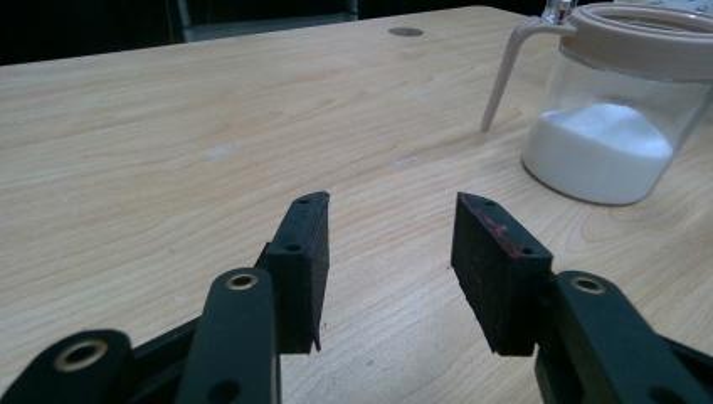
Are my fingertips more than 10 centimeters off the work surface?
No

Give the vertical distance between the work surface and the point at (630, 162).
3.0 centimeters

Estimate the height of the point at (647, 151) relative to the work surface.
3.7 centimeters

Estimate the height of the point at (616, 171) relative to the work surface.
2.4 centimeters

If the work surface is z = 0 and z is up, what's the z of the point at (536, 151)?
1.7 centimeters

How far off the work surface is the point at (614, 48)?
8.6 centimeters

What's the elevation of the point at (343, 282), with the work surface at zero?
0.0 centimeters

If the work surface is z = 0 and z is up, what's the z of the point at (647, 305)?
0.0 centimeters

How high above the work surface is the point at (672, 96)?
6.8 centimeters

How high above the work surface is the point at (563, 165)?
1.8 centimeters

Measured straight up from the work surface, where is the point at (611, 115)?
5.4 centimeters

